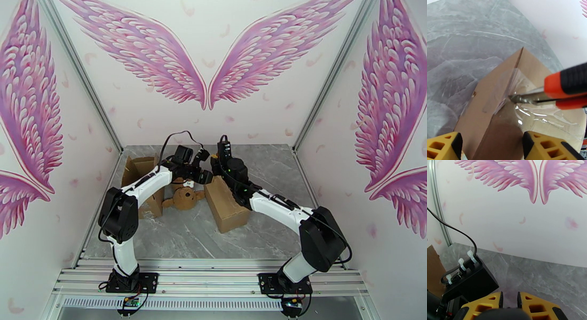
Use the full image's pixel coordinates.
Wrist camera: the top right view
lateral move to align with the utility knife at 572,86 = Right by 3.3 cm.
